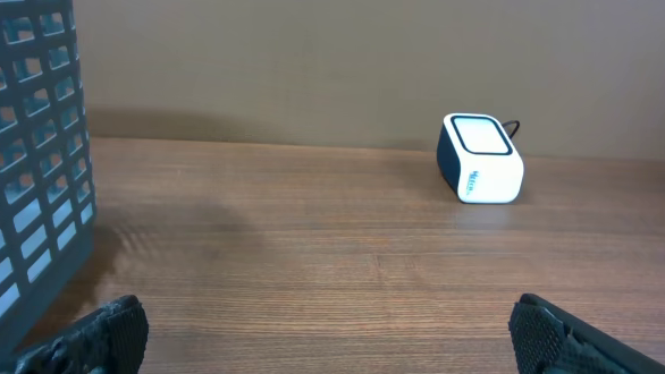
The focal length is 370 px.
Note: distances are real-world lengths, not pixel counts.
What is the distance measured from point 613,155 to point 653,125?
77mm

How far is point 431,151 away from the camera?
64.8 cm

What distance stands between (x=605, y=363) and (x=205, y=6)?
58.3 centimetres

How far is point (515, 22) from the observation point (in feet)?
1.79

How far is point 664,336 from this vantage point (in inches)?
12.75

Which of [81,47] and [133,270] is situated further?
[81,47]

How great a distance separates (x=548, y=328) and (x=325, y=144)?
0.57 meters

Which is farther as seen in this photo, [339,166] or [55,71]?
[339,166]

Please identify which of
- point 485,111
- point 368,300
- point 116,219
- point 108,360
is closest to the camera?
point 108,360

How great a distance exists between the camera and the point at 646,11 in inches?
21.53

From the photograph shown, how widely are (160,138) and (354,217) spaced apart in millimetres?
378

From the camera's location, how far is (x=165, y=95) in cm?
58.0

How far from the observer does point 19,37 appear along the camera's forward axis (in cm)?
22.8

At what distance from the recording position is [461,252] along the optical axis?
0.40 meters

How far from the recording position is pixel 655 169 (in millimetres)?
657

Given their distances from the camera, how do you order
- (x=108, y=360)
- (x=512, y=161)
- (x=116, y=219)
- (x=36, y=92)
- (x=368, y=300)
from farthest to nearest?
(x=512, y=161) → (x=116, y=219) → (x=368, y=300) → (x=36, y=92) → (x=108, y=360)

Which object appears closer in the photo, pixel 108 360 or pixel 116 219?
pixel 108 360

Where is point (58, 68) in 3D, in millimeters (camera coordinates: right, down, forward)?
(-203, -88, 270)

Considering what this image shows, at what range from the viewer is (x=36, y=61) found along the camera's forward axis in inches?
9.67

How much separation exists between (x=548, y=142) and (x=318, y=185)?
17.37 inches

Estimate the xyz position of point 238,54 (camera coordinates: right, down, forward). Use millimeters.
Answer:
(-141, -200, 554)

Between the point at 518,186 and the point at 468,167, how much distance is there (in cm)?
7.9

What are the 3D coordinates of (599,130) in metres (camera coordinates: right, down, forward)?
(0.476, -0.100, 0.649)
